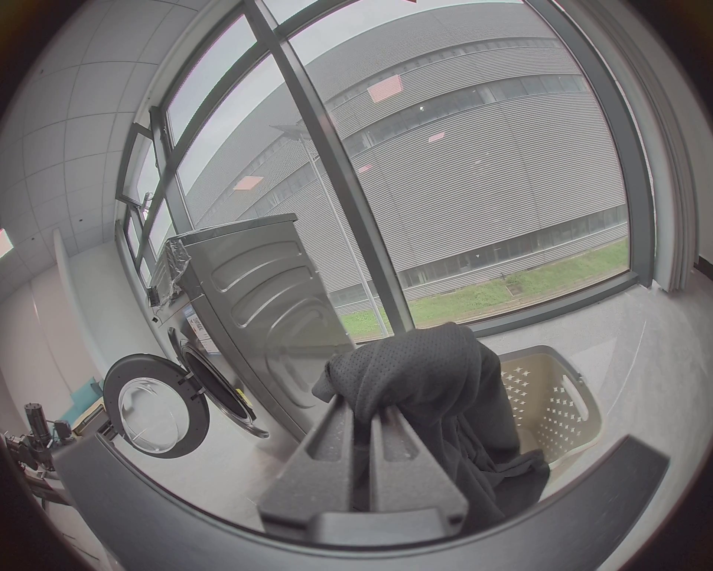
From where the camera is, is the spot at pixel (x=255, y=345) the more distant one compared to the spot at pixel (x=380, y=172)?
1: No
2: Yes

1

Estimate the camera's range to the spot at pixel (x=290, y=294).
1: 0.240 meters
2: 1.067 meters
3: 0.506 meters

3

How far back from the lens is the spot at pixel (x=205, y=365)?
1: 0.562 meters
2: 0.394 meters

2

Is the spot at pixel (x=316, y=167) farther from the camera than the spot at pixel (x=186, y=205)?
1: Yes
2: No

2

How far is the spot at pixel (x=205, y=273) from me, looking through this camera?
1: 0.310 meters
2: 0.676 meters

1

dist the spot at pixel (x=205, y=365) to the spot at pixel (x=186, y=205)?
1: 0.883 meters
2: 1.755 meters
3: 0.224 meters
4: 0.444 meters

2

